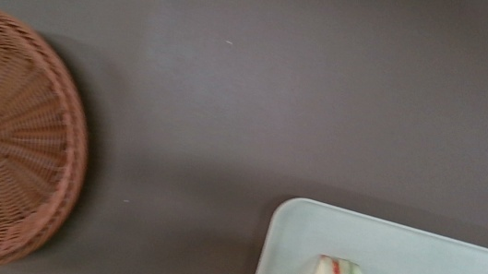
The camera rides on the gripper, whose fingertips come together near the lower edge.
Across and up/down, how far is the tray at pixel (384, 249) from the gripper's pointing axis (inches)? The in-plane displacement from the gripper axis to the tray at pixel (384, 249) amounts to 8.7in to the right and 3.9in down.
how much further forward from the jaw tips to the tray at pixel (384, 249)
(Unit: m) Around 0.230m forward.
